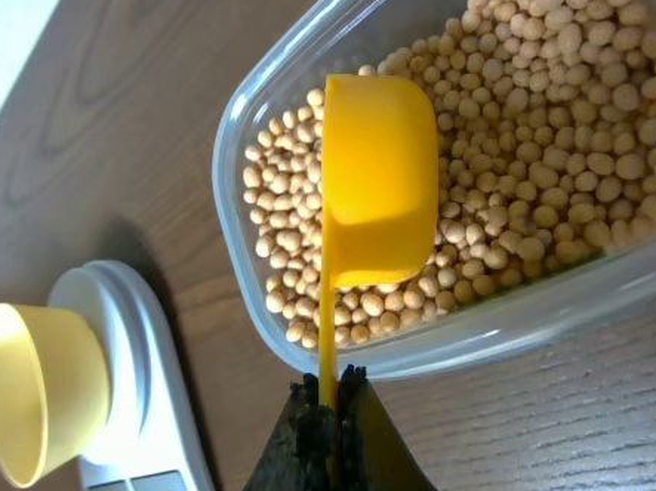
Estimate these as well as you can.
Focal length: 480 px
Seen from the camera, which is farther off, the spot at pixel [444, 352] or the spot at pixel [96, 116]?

the spot at pixel [96, 116]

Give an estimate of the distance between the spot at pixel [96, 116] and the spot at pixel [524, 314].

39.0 centimetres

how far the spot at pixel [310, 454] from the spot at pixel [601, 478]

15.2 centimetres

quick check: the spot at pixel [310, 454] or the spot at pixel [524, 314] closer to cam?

the spot at pixel [310, 454]

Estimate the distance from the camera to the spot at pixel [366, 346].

15.2 centimetres

